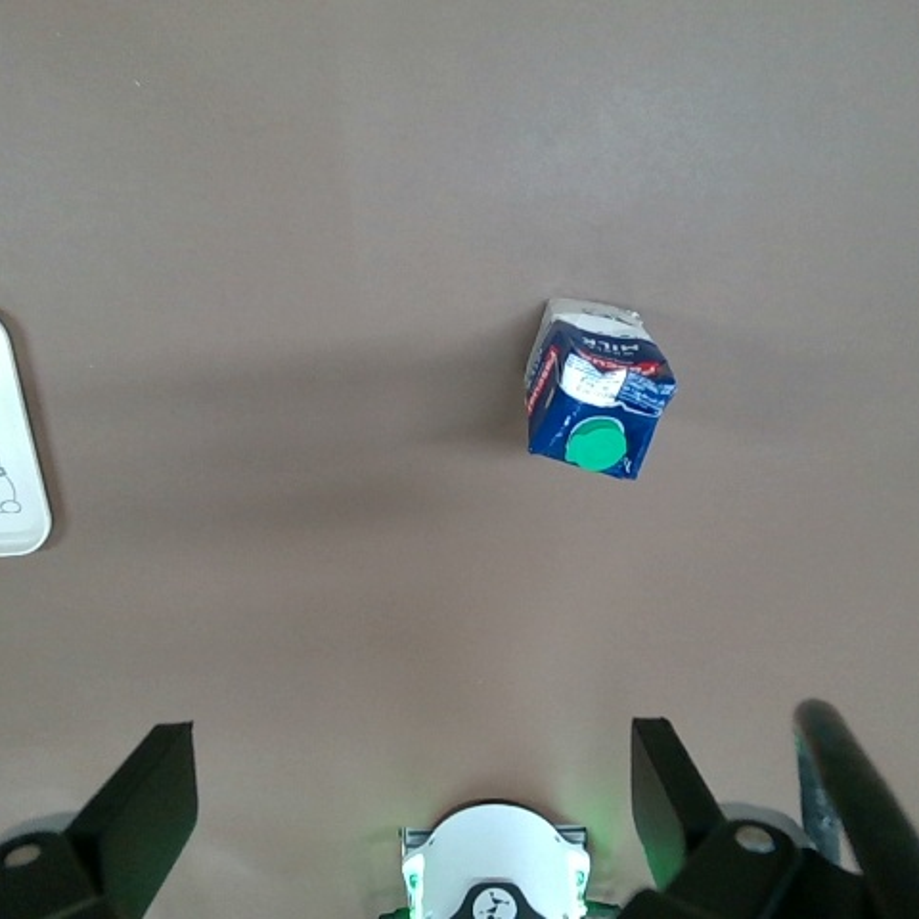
Query: how far left-right is the green cap @ (596, 448) relative to the hand
A rough figure will do.
Result: Right 4in
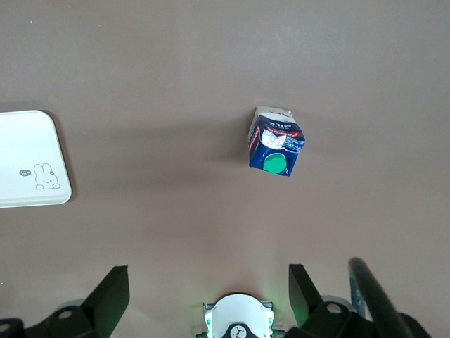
Query: how far left-right is the green cap @ (275, 163) relative to the hand
A rough figure will do.
Result: Right 3in
